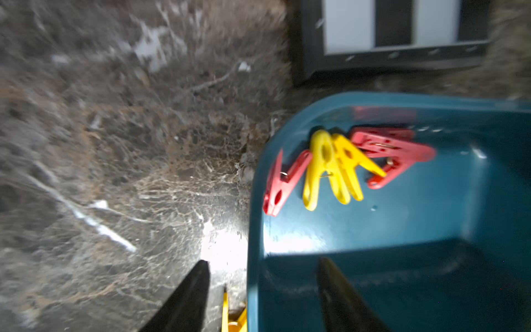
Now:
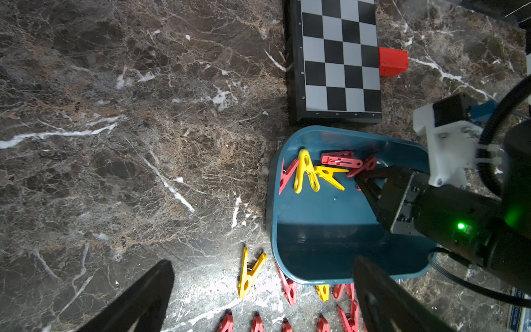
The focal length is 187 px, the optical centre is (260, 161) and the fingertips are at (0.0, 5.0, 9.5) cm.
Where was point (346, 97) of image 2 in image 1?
[418, 14]
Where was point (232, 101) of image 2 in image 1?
[174, 49]
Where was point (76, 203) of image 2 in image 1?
out of view
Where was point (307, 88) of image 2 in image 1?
[328, 3]
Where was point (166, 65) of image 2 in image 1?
out of view
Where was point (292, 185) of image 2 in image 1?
[299, 197]
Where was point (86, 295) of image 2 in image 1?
out of view
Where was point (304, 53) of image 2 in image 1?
out of view
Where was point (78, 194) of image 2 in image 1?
out of view
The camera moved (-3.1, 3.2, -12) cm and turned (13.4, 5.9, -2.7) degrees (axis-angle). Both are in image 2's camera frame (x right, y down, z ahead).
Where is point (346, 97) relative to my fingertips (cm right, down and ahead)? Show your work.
In image 1: (418, 14)
Lens distortion: small
With the camera's turn undone = (418, 14) rotated by (-13.4, -5.9, 2.7) degrees = (375, 87)
Shift in x = 375 - 346 = 29 px
Pixels from centre = 375 - 260 = 115 px
Depth = (focal length · move right - pixels from centre · move ahead) / shift = (187 · (-3.1) - 115 · (-12)) / 29 = (-579.7 - (-1380)) / 29 = 800.3 / 29 = 27.6 cm
Right of the camera ≈ 12.7 cm
Down from the camera ≈ -8.8 cm
From the fingertips = (right, down, depth) - fingertips = (12.7, -8.8, 27.6) - (0.0, 5.0, 9.5) = (12.7, -13.8, 18.1) cm
Would closing now pinch that exact spot? no
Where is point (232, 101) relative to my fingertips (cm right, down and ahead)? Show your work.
In image 1: (174, 49)
Lens distortion: small
With the camera's turn undone = (174, 49) rotated by (-13.4, -5.9, 2.7) degrees = (164, 94)
Shift in x = 164 - 232 = -68 px
Pixels from centre = 164 - 260 = -96 px
Depth = (focal length · move right - pixels from centre · move ahead) / shift = (187 · (-3.1) - (-96) · (-12)) / (-68) = (-579.7 - 1152) / (-68) = -1731.7 / (-68) = 25.5 cm
Right of the camera ≈ -3.9 cm
Down from the camera ≈ -7.6 cm
From the fingertips = (right, down, depth) - fingertips = (-3.9, -7.6, 25.5) - (0.0, 5.0, 9.5) = (-3.9, -12.6, 16.0) cm
Would closing now pinch that exact spot? no
